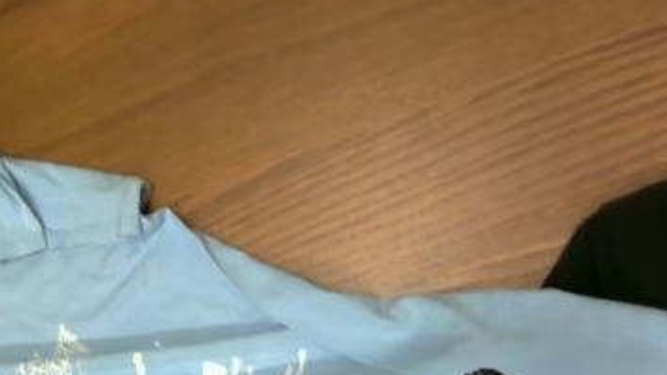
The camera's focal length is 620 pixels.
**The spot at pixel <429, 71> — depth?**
48.9cm

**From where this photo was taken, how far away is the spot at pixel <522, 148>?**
46.5cm

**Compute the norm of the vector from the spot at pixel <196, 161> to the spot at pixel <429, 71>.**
19.7cm

